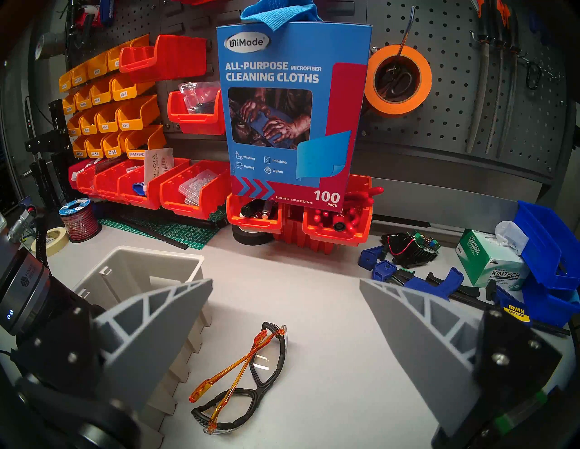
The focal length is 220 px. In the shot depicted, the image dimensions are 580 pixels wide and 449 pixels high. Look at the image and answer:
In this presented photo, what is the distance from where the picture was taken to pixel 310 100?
0.830 ft

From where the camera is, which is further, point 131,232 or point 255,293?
point 131,232

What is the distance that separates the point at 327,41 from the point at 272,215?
0.878ft

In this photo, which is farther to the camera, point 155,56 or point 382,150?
point 382,150

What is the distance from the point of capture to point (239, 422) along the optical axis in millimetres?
204

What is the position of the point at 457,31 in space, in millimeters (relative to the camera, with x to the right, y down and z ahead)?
(297, -331, 279)

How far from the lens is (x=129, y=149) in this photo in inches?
20.90

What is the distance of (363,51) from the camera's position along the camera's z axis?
210mm

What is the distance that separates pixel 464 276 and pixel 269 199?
16.96 inches

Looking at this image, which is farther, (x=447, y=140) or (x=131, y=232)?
(x=131, y=232)

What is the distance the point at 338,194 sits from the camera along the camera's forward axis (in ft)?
1.037

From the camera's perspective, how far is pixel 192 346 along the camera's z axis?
28.1cm

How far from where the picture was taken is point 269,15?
7.95 inches

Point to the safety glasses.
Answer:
(248, 376)

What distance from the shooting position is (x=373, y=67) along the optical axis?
12.87 inches

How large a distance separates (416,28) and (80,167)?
91.3cm

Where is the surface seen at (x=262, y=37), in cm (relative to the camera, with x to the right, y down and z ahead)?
(-2.6, -21.0, 22.5)

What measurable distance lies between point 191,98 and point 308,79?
0.237 metres
